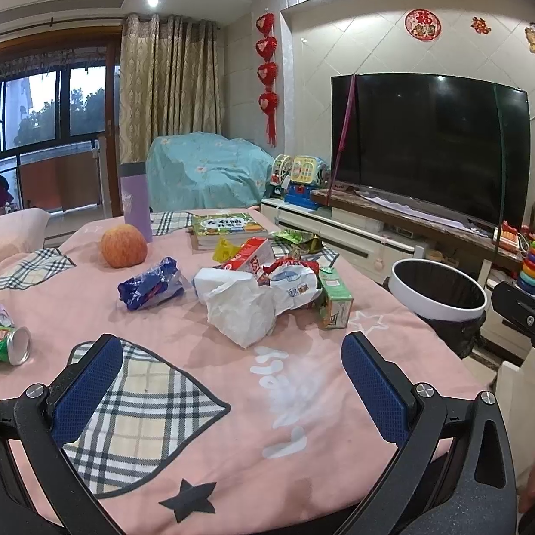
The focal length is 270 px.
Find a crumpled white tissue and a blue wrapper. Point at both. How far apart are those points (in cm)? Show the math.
Crumpled white tissue: at (241, 309), depth ≈ 29.2 cm
Blue wrapper: at (151, 284), depth ≈ 35.7 cm
Difference across the image ≈ 12.4 cm
Depth difference = 35.7 - 29.2 = 6.5 cm
Distance = sqrt(difference across the image^2 + depth difference^2) = sqrt(12.4^2 + 6.5^2) = 14.0 cm
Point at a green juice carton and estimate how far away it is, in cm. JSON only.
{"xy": [334, 299], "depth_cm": 30.3}
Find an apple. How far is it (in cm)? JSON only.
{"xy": [125, 247], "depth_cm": 47.8}
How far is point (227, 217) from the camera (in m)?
0.697
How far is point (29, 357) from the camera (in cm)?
24.7
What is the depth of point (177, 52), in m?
2.019
